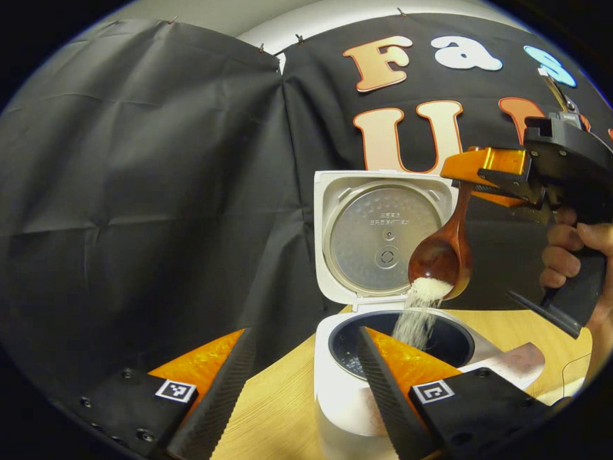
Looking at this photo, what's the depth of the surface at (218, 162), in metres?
0.610 metres

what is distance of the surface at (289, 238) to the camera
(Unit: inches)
29.0 inches

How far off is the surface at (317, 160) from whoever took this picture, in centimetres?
79.0 centimetres

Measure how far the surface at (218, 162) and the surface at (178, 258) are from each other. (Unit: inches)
12.9 inches

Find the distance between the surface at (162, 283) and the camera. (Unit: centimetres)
47.1 centimetres

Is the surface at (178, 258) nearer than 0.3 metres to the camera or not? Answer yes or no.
No

